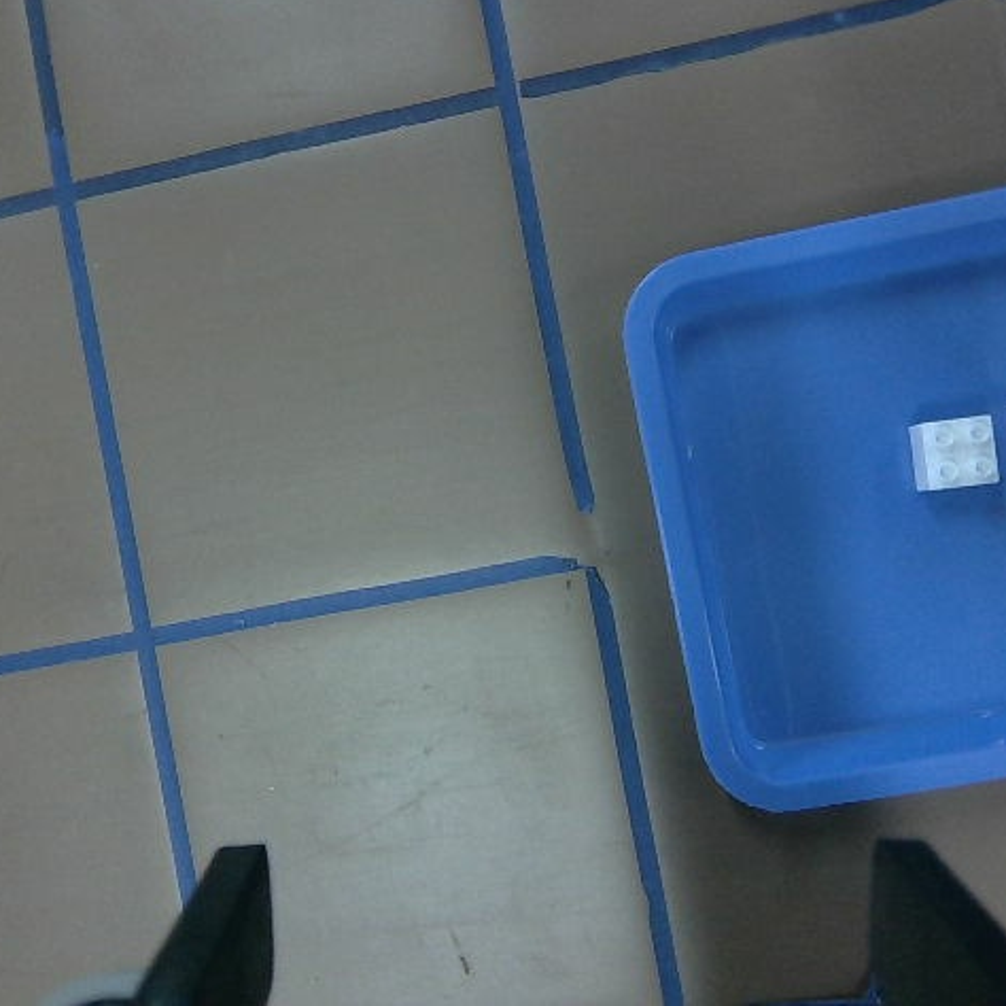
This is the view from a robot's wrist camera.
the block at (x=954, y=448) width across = 4 cm
